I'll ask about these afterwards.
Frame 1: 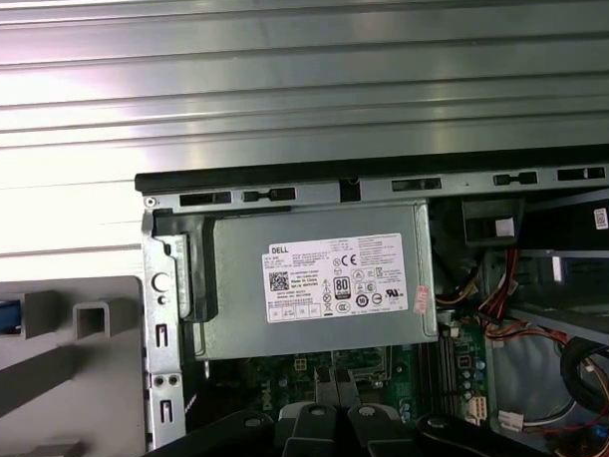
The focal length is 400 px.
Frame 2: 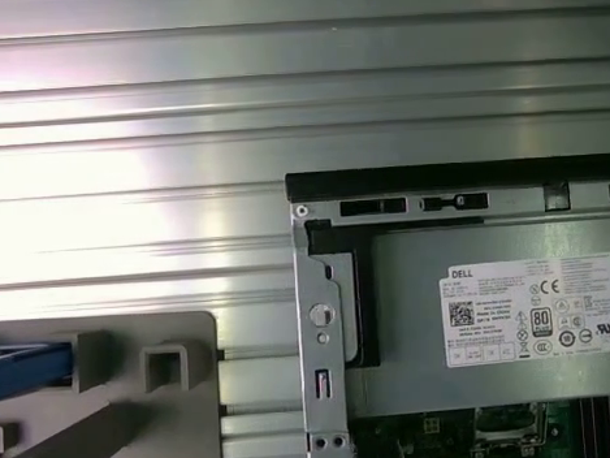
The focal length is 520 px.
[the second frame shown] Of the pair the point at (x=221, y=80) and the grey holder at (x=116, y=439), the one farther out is the point at (x=221, y=80).
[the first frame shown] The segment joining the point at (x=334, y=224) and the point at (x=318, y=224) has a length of 9 mm.
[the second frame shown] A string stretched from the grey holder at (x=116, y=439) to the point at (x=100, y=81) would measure 256 mm.
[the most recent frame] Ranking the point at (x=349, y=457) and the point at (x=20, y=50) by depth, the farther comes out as the point at (x=20, y=50).
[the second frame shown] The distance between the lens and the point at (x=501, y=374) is 209 mm.
